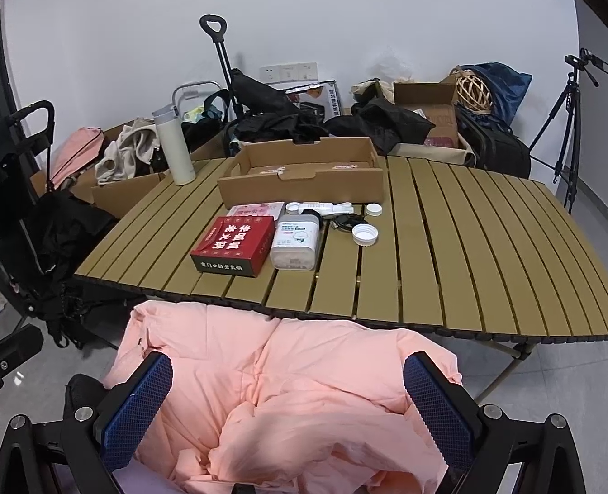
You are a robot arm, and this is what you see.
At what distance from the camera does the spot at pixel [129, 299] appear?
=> 807 mm
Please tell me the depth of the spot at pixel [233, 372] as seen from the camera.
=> 291 mm
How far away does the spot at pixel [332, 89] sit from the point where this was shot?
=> 1006 mm
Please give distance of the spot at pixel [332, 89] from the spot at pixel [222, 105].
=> 478 mm
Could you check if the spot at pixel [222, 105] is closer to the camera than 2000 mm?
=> yep
